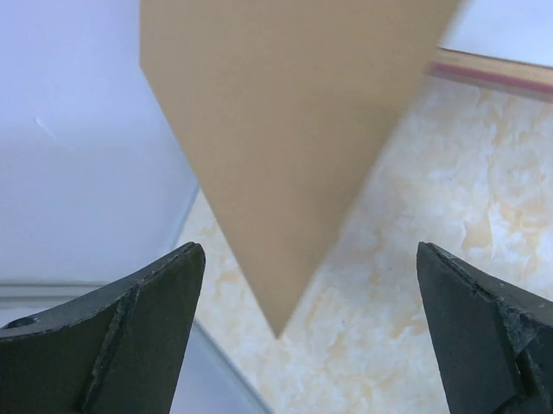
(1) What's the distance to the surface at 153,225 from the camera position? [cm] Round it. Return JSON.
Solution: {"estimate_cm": 70}
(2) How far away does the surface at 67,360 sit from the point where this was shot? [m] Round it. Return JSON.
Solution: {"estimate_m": 0.07}
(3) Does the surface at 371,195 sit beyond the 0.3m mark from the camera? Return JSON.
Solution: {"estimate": true}
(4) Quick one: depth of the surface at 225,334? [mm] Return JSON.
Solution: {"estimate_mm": 579}
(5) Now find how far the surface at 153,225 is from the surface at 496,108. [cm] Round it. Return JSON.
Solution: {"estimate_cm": 58}
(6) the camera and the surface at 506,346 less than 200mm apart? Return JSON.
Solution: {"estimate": true}
